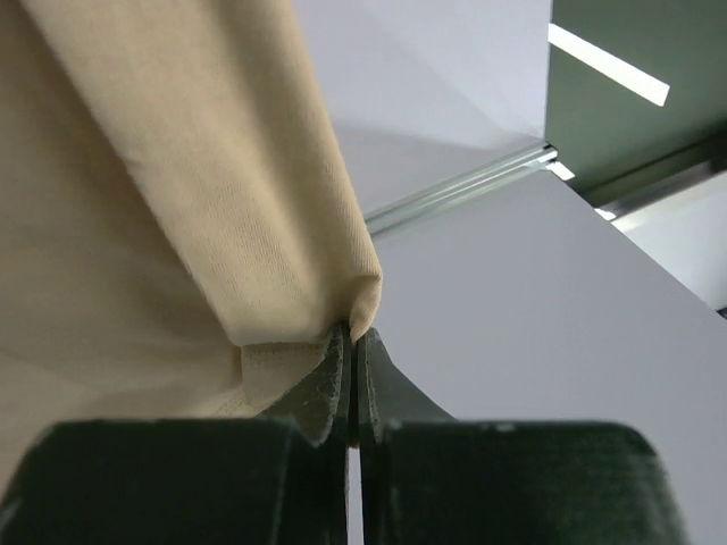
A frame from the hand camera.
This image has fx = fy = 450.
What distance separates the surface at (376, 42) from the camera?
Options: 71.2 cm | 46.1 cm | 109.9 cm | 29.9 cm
46.1 cm
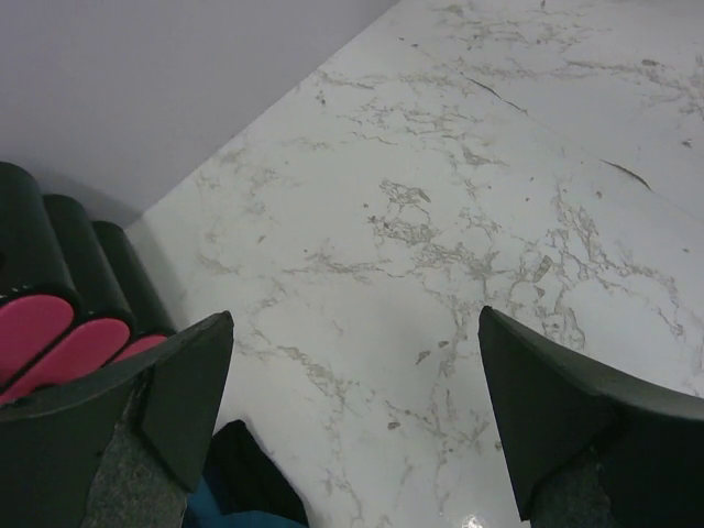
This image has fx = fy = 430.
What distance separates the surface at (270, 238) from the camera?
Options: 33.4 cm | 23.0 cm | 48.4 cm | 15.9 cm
48.4 cm
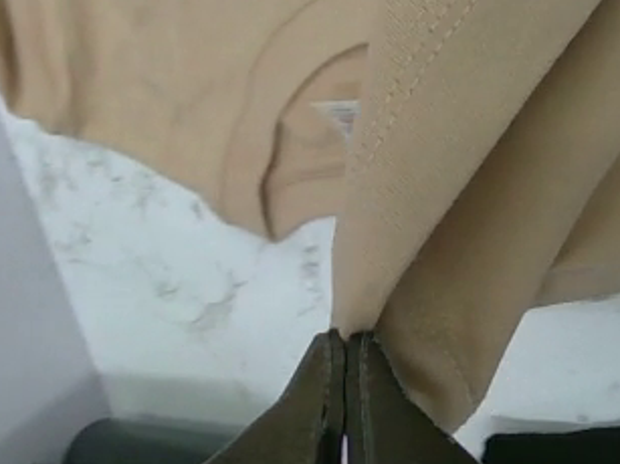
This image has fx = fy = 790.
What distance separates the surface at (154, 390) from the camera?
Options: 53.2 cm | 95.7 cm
53.2 cm
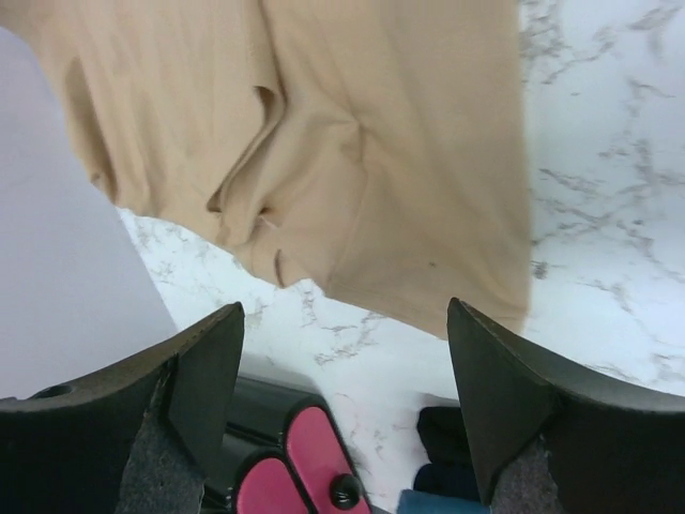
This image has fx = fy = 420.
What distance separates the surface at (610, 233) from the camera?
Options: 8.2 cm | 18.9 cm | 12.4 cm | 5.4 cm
18.9 cm
